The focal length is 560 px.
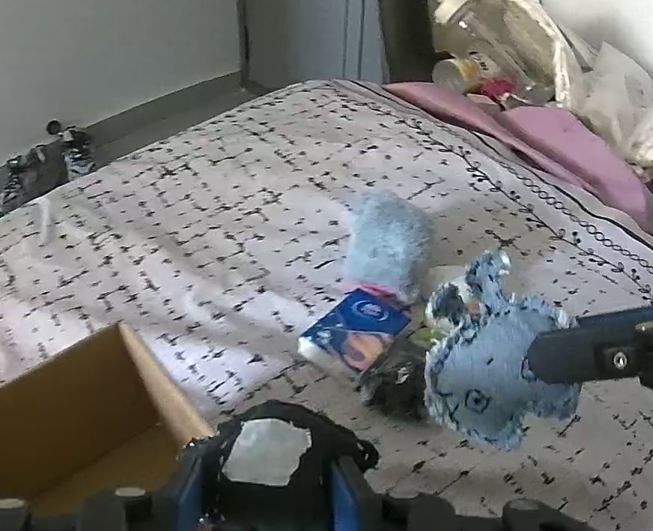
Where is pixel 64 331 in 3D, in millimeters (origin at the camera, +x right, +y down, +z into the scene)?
(-212, 50, 416)

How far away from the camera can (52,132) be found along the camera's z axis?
141.1cm

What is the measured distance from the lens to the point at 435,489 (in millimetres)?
319

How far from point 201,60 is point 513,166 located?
1350 millimetres

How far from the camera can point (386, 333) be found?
404 mm

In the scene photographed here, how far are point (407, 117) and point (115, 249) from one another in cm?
36.7

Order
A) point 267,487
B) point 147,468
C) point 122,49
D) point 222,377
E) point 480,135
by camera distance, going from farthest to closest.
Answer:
1. point 122,49
2. point 480,135
3. point 222,377
4. point 147,468
5. point 267,487

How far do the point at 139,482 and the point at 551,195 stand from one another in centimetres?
48.1

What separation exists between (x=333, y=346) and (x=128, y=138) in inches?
53.12

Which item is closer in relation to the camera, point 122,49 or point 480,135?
point 480,135

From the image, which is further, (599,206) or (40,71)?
(40,71)

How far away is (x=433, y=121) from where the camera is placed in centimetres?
64.8

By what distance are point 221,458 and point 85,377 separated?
0.176 m

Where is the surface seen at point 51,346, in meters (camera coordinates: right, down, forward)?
(-0.221, 0.061, 0.409)

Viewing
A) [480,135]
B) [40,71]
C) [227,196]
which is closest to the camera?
[227,196]

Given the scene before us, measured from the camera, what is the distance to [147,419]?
33.2 centimetres

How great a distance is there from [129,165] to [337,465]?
0.525 metres

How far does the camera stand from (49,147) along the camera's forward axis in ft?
4.481

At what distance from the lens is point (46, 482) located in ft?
0.973

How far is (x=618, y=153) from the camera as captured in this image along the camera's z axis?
0.685 m

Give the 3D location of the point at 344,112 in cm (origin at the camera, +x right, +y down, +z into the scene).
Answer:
(2.5, -18.8, 67.0)

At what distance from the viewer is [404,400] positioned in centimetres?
35.8
